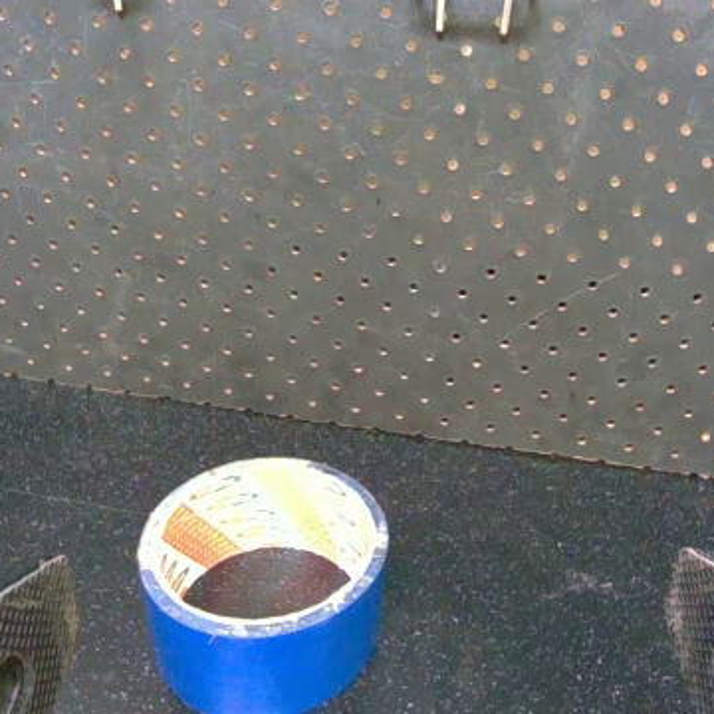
| the pegboard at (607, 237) or the tape roll nearest fingertips | The tape roll. |
